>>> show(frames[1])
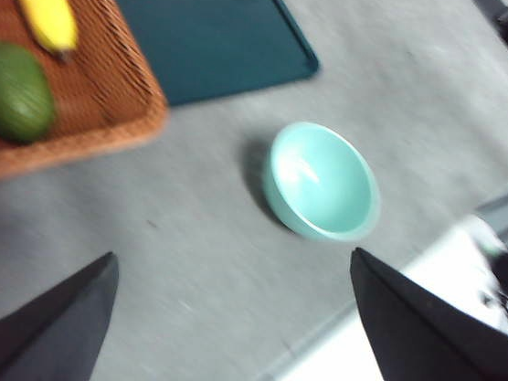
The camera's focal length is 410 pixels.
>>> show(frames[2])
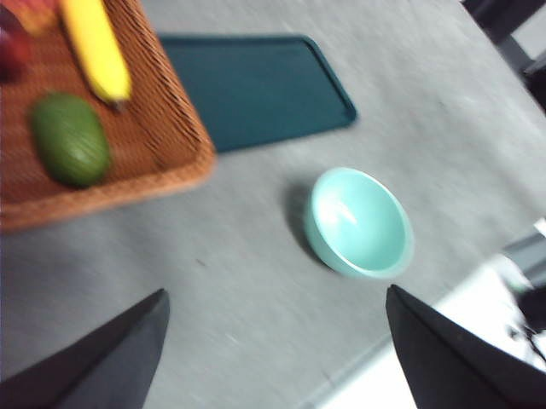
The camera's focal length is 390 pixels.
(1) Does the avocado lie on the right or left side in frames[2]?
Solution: Left
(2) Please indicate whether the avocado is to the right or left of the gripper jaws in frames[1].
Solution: Left
